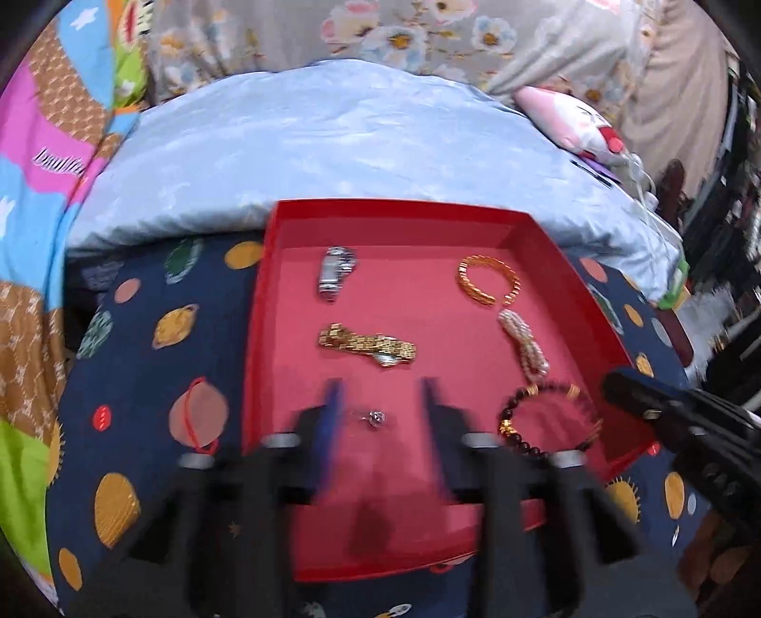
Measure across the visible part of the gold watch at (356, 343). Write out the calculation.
Real span ≈ 6.5 cm
Edges: (319, 334), (414, 359)
Span in the image = √((414 − 319)² + (359 − 334)²) = 98 px
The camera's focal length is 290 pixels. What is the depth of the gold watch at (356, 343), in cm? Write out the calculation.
Depth = focal length × real span / span in the image = 290 × 6.5 / 98 = 19.2 cm
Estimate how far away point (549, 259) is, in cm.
23.4
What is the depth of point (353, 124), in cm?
38.9
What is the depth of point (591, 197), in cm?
41.3
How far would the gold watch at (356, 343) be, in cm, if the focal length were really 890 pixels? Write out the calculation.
Depth = focal length × real span / span in the image = 890 × 6.5 / 98 = 59.0 cm
